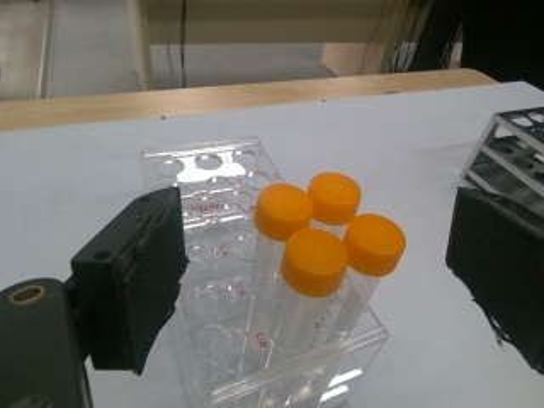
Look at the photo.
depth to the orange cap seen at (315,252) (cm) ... 11.7
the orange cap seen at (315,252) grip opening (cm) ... 2.0
